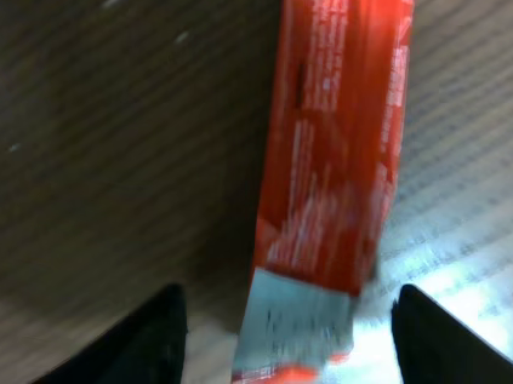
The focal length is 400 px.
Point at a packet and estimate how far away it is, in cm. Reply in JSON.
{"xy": [347, 12], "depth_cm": 8.1}
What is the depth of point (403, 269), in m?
0.109
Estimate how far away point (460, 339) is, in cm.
6.6
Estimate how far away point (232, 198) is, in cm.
10.3
